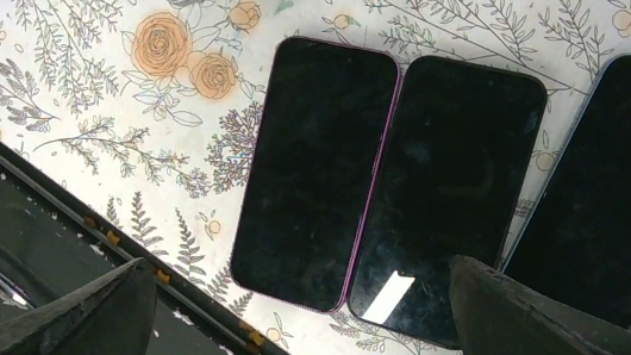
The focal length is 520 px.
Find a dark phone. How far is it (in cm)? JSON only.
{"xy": [332, 82], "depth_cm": 27.9}
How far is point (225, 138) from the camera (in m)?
0.308
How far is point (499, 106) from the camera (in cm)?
25.9
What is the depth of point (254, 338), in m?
0.315
